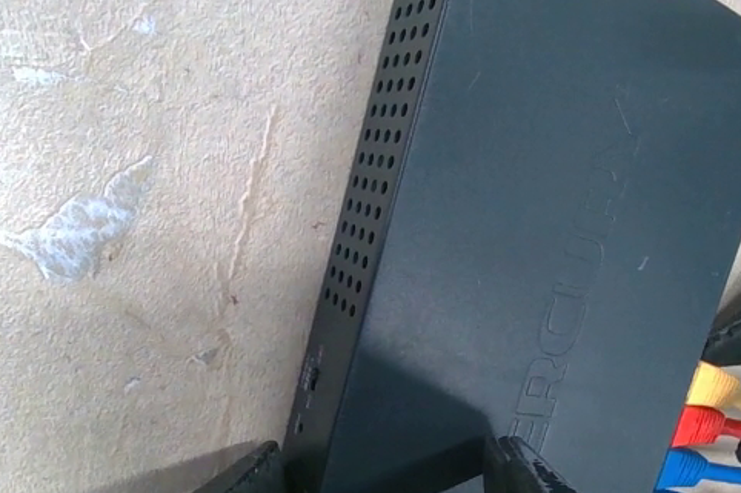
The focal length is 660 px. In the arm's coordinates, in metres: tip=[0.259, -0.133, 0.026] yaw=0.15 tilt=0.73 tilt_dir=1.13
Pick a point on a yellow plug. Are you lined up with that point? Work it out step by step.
Yellow plug: pixel (715, 392)
Spot straight below the gripper: (394, 448)
Offset right in the image ≈ 0.107 m
Offset up in the image ≈ -0.004 m
Image right, in the arm's axes = (cos(yaw), sin(yaw)) = (cos(0.15), sin(0.15)) = (0.989, 0.149)
Image up, in the arm's axes = (-sin(yaw), cos(yaw)) = (-0.149, 0.989)
Move = offset right * image right + offset up * image up = 0.107 * (0.989, 0.149) + (-0.004) * (-0.149, 0.989) = (0.106, 0.012) m
Target = tip + move = (0.259, -0.133) + (0.106, 0.012) = (0.365, -0.121) m
Distance to move = sqrt(0.106^2 + 0.012^2) = 0.107 m
Lined up (within 0.02 m)? 0.107 >= 0.02, so no
